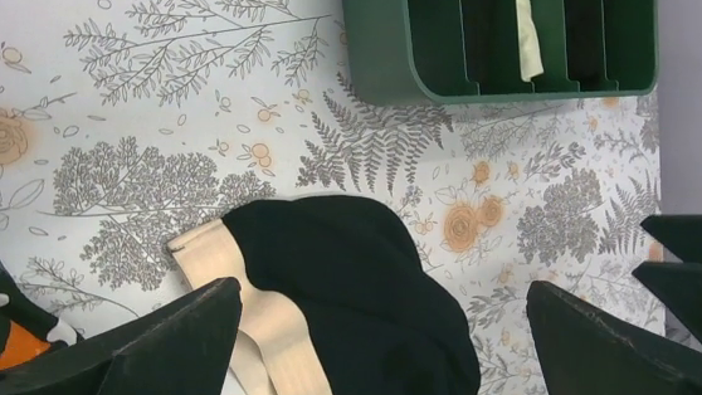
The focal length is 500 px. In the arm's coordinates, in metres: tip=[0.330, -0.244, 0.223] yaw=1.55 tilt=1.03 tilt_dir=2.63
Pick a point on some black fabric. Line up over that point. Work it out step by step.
Black fabric: pixel (390, 335)
Going straight down, the gripper lands at: (200, 256)
Gap right in the image ≈ 0.143 m
Gap up in the image ≈ -0.067 m
Image right, in the arm's axes = (cos(yaw), sin(yaw)) = (cos(1.55), sin(1.55)) = (0.021, 1.000)
Image up, in the arm's axes = (-sin(yaw), cos(yaw)) = (-1.000, 0.021)
Move = gap right × image right + gap up × image up = 0.143 × (0.021, 1.000) + (-0.067) × (-1.000, 0.021) = (0.070, 0.142) m
Target = tip + move = (0.330, -0.244) + (0.070, 0.142) = (0.400, -0.102) m
Distance to move = √(0.070² + 0.142²) = 0.158 m
Lined up before the move (within 0.02 m)? 0.158 ≥ 0.02, so no
